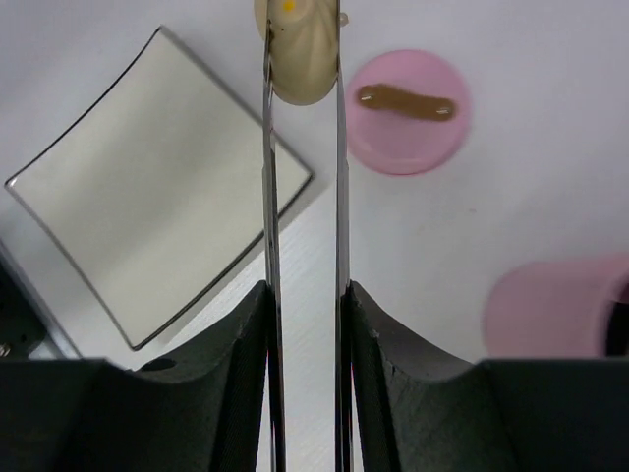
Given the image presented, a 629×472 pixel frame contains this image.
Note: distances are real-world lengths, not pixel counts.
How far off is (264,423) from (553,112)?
0.352 meters

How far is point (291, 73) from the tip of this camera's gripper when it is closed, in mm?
97

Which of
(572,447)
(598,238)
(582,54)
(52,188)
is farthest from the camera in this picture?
(52,188)

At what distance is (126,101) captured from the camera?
0.367 meters

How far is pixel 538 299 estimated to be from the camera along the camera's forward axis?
0.304 metres

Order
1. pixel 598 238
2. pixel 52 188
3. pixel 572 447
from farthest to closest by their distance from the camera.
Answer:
pixel 52 188 > pixel 598 238 > pixel 572 447

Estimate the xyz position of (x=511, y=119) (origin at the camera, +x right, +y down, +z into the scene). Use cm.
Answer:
(17.0, -10.0, 32.5)

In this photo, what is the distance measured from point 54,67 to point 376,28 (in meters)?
0.333

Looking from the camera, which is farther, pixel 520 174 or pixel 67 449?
pixel 520 174

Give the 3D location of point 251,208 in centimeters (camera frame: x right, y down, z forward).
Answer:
(-5.4, -2.4, 33.6)

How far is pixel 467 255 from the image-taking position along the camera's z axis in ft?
1.036

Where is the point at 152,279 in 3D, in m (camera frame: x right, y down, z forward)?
(-0.142, 0.038, 0.341)

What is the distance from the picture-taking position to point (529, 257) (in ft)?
1.014

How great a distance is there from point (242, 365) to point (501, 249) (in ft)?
0.961

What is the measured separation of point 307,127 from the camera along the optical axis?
1.148ft

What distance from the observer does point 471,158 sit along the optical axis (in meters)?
0.326

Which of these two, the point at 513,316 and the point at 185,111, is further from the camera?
the point at 185,111

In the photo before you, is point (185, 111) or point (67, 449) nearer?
point (67, 449)

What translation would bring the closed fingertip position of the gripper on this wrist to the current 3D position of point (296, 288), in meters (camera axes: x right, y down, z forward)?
(-0.012, 0.024, 0.183)

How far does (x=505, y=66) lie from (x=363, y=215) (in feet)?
0.592

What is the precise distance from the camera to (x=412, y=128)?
313 mm

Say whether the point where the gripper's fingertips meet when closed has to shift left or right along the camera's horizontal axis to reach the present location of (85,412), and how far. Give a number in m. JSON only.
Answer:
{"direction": "left", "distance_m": 0.017}

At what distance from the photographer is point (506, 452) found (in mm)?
30

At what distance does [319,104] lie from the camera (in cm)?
35.1

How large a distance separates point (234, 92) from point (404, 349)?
33.8cm

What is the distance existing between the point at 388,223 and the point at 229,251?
13.9 centimetres

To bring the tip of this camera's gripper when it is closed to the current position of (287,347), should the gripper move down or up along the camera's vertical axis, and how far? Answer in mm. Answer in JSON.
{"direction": "down", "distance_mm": 73}
